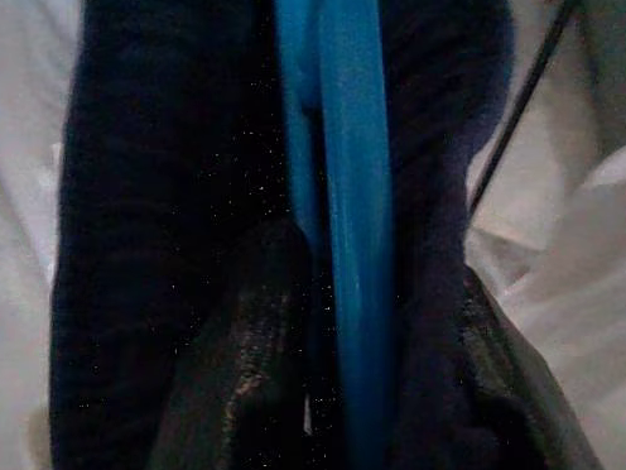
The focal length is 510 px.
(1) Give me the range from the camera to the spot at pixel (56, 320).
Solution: 9 cm.
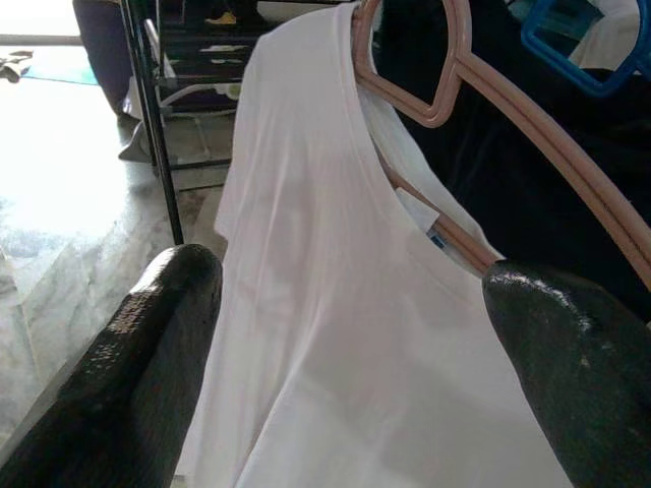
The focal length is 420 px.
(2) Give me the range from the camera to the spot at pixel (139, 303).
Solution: 7 cm.
